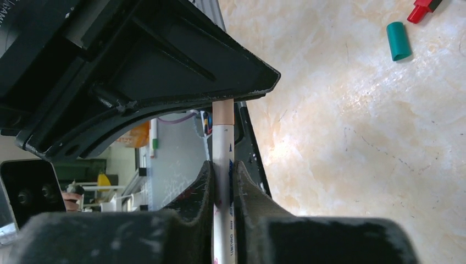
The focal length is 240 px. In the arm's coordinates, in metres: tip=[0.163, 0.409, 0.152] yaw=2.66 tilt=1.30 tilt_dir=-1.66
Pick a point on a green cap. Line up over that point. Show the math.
Green cap: at (400, 48)
Spot straight below the gripper: (345, 174)
Gap right in the image ≈ 0.066 m
Gap up in the image ≈ 0.098 m
Image right, in the arm's axes = (cos(yaw), sin(yaw)) = (cos(2.66), sin(2.66)) = (-0.886, 0.463)
Image up, in the arm's axes = (-sin(yaw), cos(yaw)) = (-0.463, -0.886)
Move = gap right × image right + gap up × image up = 0.066 × (-0.886, 0.463) + 0.098 × (-0.463, -0.886) = (-0.104, -0.056) m
New position = tip + move = (0.163, 0.409) + (-0.104, -0.056) = (0.059, 0.353) m
Distance to move = √((-0.104)² + (-0.056)²) = 0.118 m
Already lined up (within 0.02 m)? 0.118 ≥ 0.02, so no
